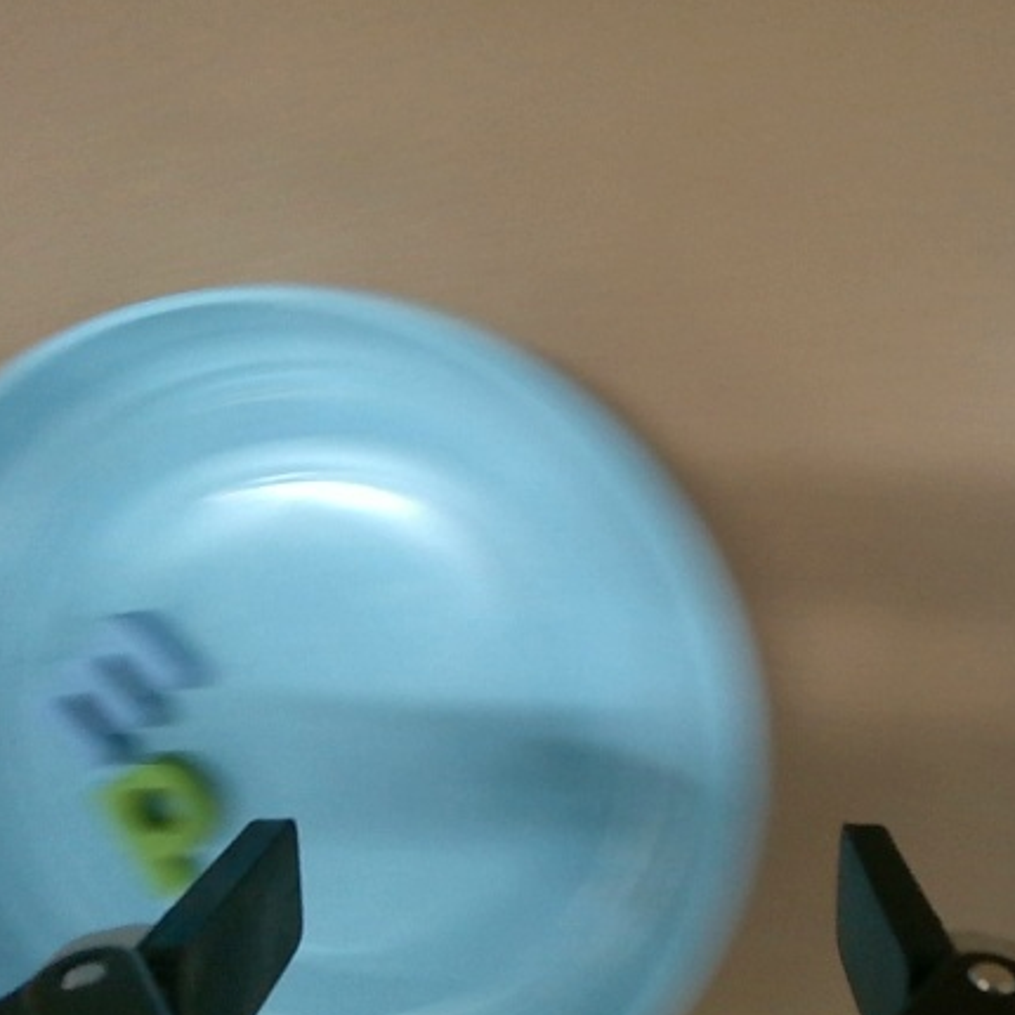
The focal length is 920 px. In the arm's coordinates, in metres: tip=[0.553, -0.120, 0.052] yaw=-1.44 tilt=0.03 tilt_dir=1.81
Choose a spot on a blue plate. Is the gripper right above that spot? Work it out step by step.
Blue plate: at (454, 607)
Going straight down, the gripper lands at: (588, 776)
Offset right in the picture ≈ -0.030 m
Offset up in the picture ≈ 0.040 m
Picture right, in the arm's axes = (cos(yaw), sin(yaw)) = (cos(-1.44), sin(-1.44)) = (0.130, -0.991)
Picture up, in the arm's axes = (-sin(yaw), cos(yaw)) = (0.991, 0.130)
Move = offset right × picture right + offset up × picture up = -0.030 × (0.130, -0.991) + 0.040 × (0.991, 0.130) = (0.036, 0.035) m
Target = tip + move = (0.553, -0.120) + (0.036, 0.035) = (0.589, -0.085) m
Length of the move = √(0.036² + 0.035²) = 0.050 m
Lined up (within 0.02 m)? 0.050 ≥ 0.02, so no
